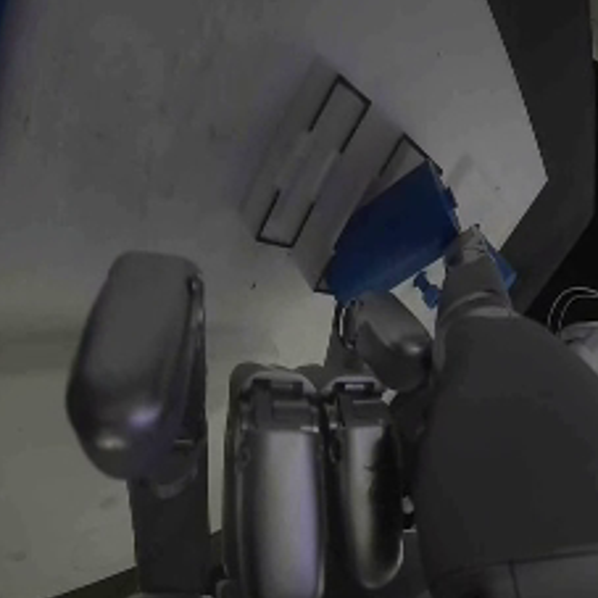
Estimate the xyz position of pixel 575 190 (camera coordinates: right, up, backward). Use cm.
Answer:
(34.8, 12.2, -35.5)

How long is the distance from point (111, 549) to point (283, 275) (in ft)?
0.678

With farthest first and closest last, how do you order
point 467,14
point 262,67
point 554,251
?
point 554,251
point 467,14
point 262,67

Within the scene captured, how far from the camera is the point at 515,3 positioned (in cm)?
13.5

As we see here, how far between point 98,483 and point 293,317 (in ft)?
0.401

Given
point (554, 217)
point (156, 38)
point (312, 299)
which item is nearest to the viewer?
point (156, 38)

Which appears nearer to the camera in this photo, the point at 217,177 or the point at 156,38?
the point at 156,38

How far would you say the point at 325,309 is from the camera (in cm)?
20.4

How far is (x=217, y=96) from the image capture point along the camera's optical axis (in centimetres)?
10.6

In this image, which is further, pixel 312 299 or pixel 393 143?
pixel 312 299

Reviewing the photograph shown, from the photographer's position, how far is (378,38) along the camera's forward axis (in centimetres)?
11.9

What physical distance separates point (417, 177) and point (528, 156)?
0.173 metres

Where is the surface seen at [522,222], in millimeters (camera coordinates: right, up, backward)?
(224, 67, -309)

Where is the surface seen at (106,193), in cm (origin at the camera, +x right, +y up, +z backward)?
(-6.1, 2.6, -10.4)

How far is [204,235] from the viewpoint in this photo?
13.4cm

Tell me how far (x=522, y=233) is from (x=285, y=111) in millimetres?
316

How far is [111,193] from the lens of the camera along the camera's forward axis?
10.5 centimetres

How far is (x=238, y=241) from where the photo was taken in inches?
5.70

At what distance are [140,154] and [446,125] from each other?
0.465 ft

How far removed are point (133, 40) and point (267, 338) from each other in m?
0.131

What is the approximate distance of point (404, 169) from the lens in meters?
0.141

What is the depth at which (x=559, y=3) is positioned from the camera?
147 millimetres

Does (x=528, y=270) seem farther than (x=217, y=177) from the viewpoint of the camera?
Yes
